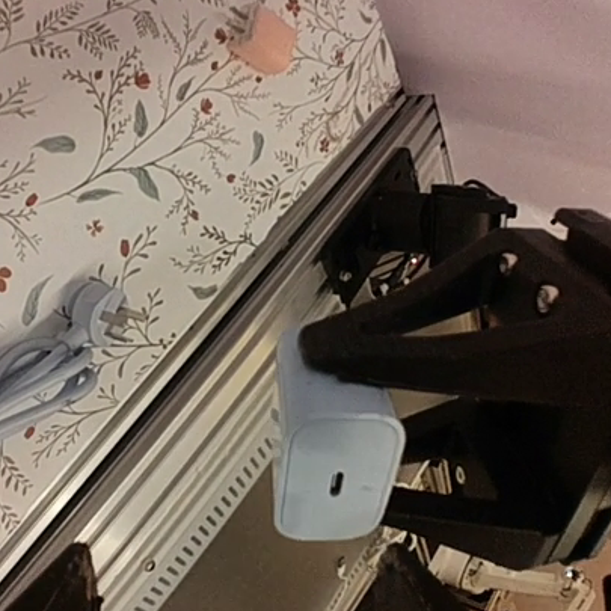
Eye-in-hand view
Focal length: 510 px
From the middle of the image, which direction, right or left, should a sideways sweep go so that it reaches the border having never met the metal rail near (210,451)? right
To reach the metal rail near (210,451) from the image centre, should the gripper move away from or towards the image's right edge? away from
